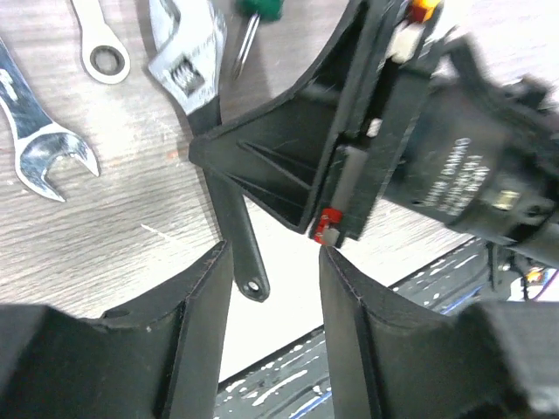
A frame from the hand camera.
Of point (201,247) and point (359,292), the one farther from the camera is point (201,247).
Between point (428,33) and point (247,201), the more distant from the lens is point (247,201).
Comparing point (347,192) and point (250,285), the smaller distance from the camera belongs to point (347,192).
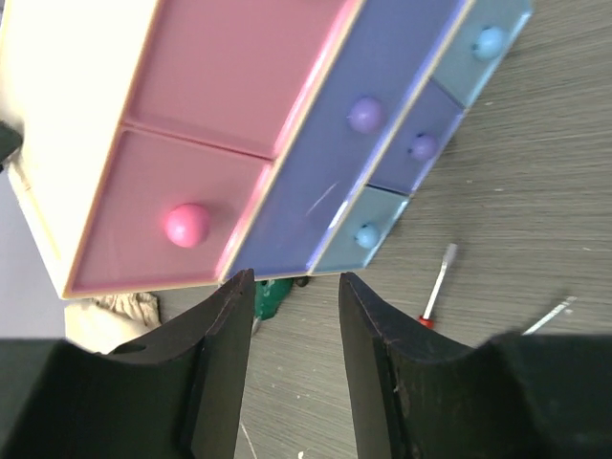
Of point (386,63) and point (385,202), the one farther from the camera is point (385,202).
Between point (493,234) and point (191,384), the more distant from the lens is point (493,234).
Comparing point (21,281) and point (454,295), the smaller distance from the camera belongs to point (454,295).
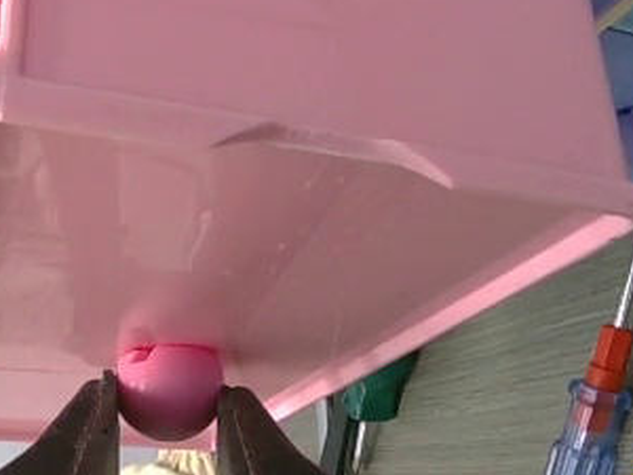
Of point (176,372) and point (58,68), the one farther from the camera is point (176,372).
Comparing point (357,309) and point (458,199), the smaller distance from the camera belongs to point (458,199).
